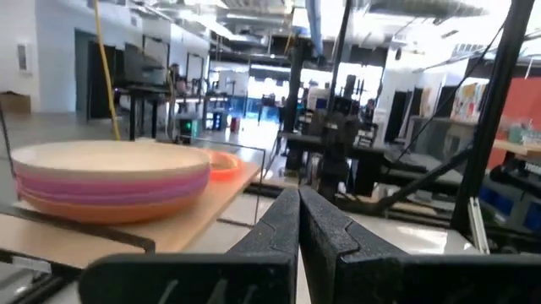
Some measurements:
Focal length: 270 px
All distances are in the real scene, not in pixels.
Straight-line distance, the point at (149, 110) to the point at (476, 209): 15.0 feet.
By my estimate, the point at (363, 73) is 16.0 feet from the camera.
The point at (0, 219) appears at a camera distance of 0.8 feet.
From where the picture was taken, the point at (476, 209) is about 2.3 feet away.
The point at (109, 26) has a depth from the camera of 15.2 feet.
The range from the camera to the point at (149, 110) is 14.5 feet.
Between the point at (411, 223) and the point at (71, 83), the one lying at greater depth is the point at (71, 83).
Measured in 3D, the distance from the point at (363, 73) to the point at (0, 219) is 17.1 feet.
